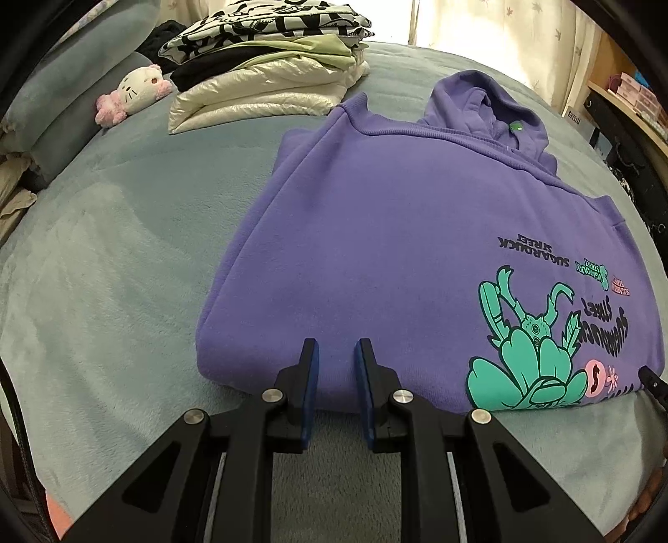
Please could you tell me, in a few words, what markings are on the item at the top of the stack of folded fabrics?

Black and white bold pattern

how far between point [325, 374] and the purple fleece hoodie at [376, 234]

Approximately 3.4 in.

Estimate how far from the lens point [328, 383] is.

4.2 in from the camera.

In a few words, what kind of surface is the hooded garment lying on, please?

A soft, grey-green plush bed covering

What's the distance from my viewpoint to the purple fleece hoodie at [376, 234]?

Roughly 6.0 in.

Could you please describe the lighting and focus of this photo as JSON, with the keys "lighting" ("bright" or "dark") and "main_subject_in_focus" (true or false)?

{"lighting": "bright", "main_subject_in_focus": true}

